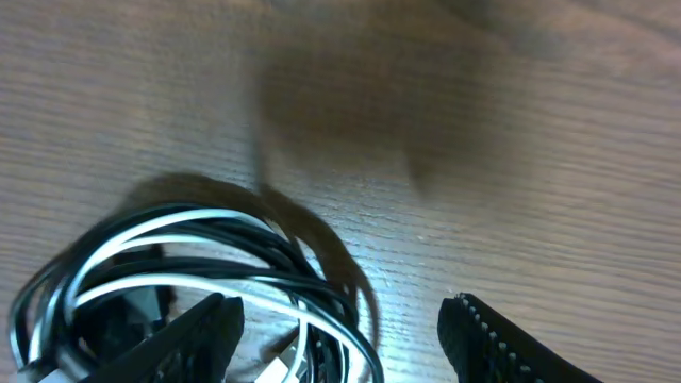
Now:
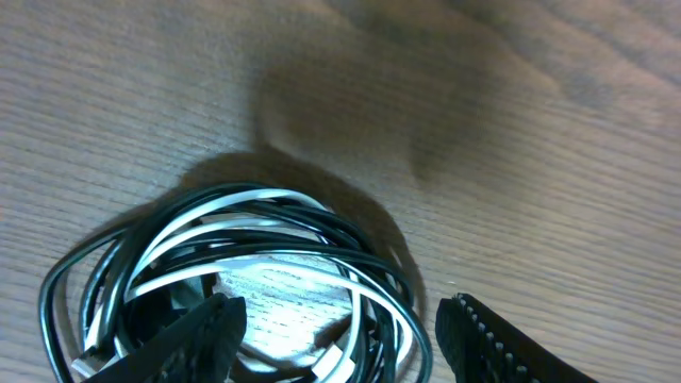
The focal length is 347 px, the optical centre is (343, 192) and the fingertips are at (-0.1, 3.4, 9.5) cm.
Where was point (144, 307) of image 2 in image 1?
[92, 320]
